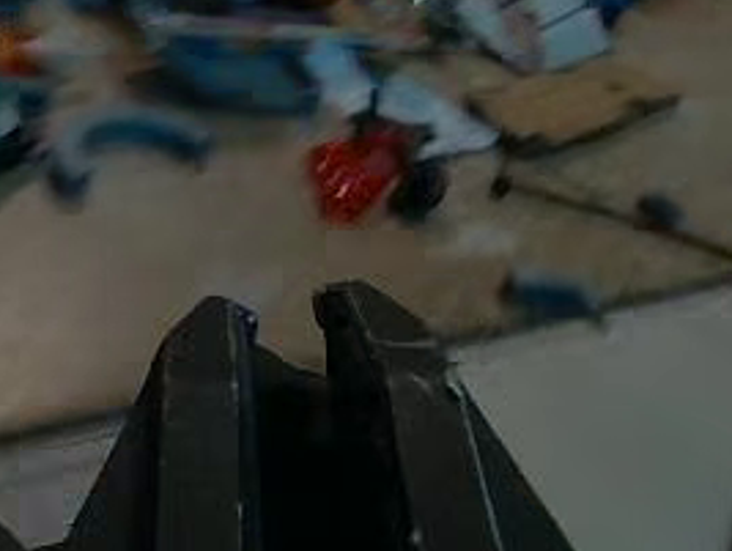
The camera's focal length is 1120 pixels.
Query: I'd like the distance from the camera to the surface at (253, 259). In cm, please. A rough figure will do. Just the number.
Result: 38
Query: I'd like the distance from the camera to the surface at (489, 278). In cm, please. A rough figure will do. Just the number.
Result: 41
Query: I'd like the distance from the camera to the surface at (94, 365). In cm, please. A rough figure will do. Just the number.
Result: 31
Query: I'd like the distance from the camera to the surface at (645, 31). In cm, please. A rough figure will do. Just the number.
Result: 73
